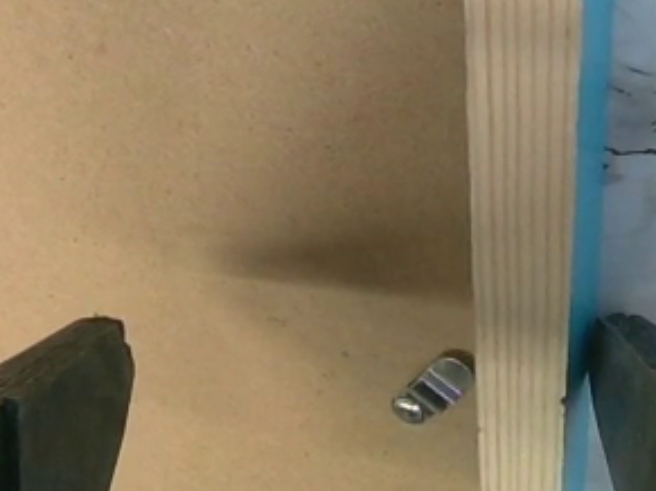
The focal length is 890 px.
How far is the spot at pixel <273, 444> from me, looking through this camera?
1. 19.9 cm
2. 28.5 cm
1
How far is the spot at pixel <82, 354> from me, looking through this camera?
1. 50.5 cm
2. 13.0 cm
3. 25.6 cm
2
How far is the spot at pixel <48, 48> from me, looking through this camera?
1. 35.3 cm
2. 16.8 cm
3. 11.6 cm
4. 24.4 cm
2
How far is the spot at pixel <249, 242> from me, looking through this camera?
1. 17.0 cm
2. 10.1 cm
1
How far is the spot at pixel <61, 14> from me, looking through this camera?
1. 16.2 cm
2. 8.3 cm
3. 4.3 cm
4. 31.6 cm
1
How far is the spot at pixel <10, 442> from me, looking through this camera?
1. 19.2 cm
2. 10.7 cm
2
